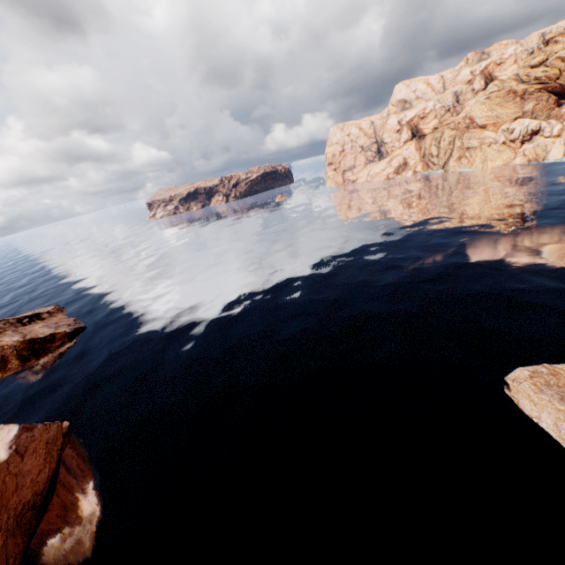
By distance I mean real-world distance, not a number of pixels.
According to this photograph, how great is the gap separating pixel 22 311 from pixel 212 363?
69899 millimetres

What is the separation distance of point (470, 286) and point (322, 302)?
847 inches

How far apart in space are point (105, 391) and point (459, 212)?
8148 cm

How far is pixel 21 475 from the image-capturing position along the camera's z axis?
2259 centimetres

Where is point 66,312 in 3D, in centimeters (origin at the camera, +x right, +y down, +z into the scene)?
(-5129, 703, 6712)

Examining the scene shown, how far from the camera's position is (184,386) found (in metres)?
35.2

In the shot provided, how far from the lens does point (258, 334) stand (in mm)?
41938

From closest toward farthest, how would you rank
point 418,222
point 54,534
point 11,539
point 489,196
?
point 11,539
point 54,534
point 418,222
point 489,196

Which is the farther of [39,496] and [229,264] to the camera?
[229,264]

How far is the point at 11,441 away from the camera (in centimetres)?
2300

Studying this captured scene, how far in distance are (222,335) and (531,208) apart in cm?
7107

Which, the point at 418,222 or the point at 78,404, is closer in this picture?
the point at 78,404

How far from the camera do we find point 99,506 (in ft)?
79.3

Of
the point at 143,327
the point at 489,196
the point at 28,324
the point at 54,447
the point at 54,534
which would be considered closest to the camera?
the point at 54,534

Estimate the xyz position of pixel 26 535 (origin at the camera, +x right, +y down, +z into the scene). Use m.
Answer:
(-20.20, 19.92, 22.25)

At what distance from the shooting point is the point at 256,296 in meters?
53.2

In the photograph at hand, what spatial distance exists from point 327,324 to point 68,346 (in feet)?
155

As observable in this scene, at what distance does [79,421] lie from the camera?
33781mm

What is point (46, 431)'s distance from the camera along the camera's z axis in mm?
25609

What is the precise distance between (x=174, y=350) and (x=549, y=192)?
91190 mm

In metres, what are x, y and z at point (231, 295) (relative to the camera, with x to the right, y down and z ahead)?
(-10.02, 2.53, 55.75)

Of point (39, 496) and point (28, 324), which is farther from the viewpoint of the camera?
point (28, 324)

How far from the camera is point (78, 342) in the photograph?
51.8 metres
